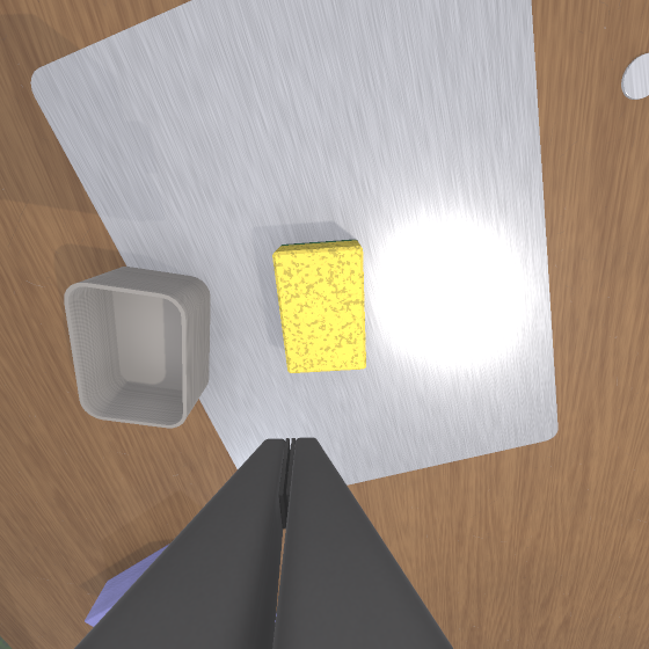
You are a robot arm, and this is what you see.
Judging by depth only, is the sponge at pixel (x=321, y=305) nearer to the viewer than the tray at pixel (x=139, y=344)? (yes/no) yes
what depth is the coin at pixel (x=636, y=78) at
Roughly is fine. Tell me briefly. That's 19 centimeters.
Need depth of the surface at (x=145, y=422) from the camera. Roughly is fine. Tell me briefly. That's 24 centimeters.
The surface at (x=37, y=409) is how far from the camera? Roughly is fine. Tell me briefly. Estimated at 29 centimeters.
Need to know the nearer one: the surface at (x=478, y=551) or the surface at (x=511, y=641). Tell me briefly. The surface at (x=478, y=551) is closer.
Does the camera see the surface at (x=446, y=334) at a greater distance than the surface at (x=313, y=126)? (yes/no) yes
